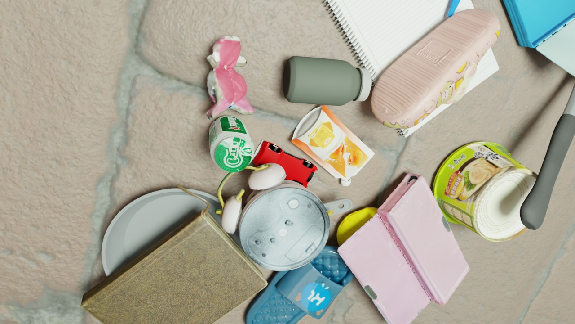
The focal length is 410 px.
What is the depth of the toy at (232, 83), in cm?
52.6
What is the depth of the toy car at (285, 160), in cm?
59.0
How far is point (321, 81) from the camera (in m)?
0.513
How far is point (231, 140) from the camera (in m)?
0.496
